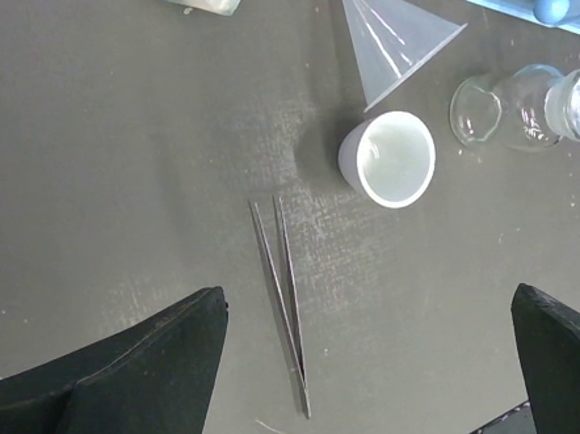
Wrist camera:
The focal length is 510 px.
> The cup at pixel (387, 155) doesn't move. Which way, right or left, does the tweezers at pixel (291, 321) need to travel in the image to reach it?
right
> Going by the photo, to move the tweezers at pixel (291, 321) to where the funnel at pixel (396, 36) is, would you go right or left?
right
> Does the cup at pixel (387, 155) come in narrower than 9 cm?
Yes.
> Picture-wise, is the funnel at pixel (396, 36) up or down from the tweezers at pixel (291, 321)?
up
